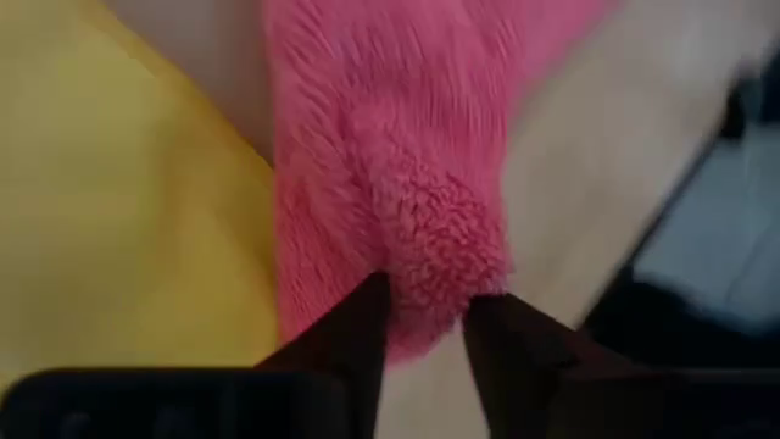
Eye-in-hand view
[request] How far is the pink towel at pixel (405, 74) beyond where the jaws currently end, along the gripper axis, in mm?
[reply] 27
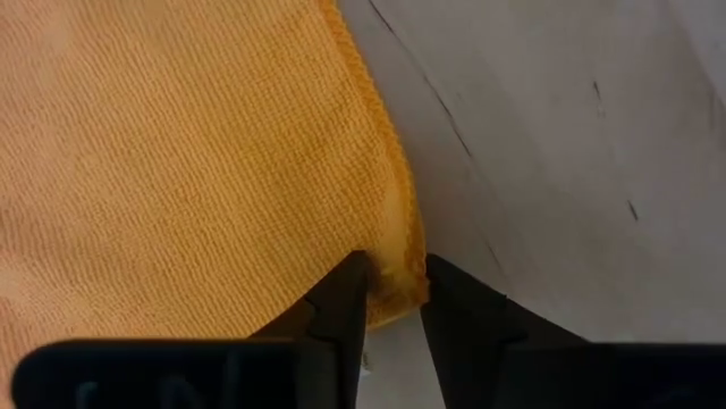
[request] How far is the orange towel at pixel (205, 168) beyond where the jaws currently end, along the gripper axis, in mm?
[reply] 9
